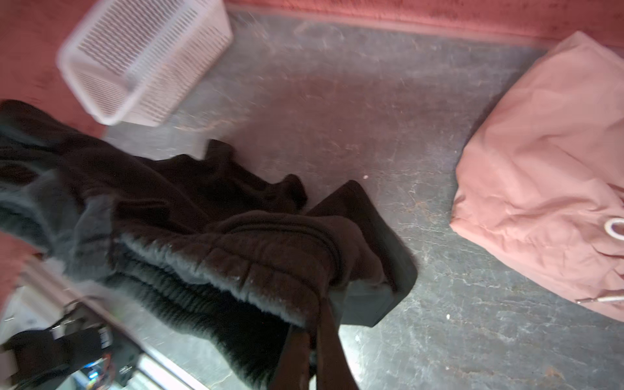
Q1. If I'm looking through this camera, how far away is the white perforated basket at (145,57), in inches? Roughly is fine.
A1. Around 23 in.

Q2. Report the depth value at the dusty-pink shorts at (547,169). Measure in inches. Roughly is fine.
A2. I'd estimate 12 in.

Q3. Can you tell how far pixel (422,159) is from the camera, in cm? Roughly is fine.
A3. 38 cm or so.

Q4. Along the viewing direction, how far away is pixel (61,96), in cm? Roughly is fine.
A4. Looks like 52 cm.

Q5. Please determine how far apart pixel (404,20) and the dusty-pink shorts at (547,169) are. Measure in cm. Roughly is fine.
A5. Roughly 35 cm in a straight line.

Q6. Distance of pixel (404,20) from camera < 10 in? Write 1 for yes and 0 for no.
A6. 0

